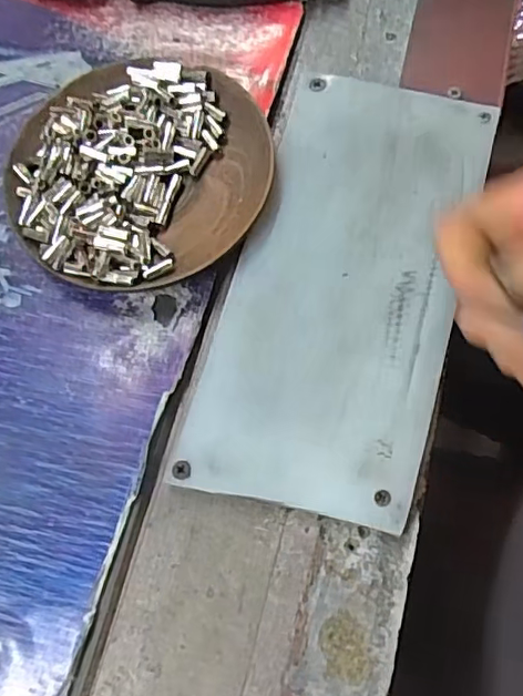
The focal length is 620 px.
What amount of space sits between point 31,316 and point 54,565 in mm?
105

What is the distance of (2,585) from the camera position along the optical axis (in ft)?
0.789

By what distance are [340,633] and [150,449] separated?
0.329 ft

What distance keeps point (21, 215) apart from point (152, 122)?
7.1 cm

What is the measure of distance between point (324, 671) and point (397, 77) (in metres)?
0.266

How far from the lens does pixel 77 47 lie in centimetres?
32.5

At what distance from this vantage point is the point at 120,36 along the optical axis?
12.79 inches

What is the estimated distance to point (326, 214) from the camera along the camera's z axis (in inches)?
10.72

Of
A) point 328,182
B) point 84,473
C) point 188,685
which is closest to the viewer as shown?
point 188,685

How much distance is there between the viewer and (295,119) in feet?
0.954

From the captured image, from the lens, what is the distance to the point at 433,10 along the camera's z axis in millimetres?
313

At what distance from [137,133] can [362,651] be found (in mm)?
234

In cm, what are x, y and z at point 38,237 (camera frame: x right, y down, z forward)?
(-9.4, -4.7, 27.1)

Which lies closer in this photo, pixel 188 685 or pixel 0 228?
pixel 188 685

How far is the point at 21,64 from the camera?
0.322 m

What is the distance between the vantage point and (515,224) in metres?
0.208

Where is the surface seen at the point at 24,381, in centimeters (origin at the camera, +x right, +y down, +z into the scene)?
(-9.9, 1.4, 26.7)

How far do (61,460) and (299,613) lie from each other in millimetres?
111

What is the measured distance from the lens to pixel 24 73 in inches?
12.61

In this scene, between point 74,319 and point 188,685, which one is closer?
point 188,685

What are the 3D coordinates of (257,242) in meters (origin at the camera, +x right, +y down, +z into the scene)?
(-0.001, -0.046, 0.270)

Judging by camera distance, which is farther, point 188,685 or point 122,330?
point 122,330

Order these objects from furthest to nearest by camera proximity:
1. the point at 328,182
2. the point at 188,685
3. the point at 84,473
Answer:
the point at 328,182
the point at 84,473
the point at 188,685
